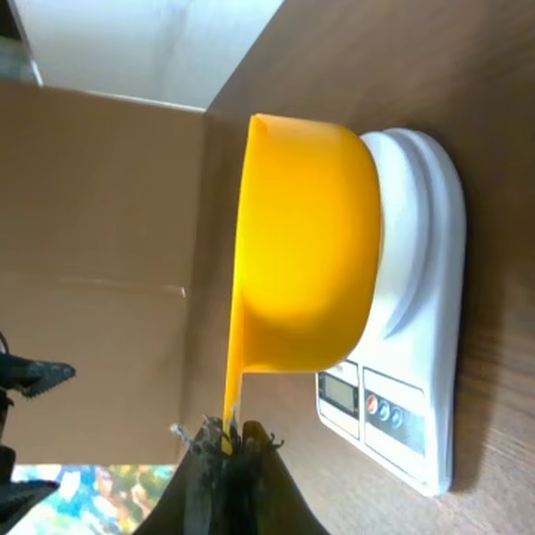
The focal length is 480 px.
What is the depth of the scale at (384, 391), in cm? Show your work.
Real size: about 21.6 cm
Opposite edges: (382, 466), (401, 129)
Apparent size = sqrt((401 - 382)^2 + (466 - 129)^2) = 338 px
Depth = focal length * real size / apparent size = 480 * 21.6 / 338 = 30.7 cm
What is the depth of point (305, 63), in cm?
54.5
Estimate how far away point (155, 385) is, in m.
1.09
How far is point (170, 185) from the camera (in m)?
1.10
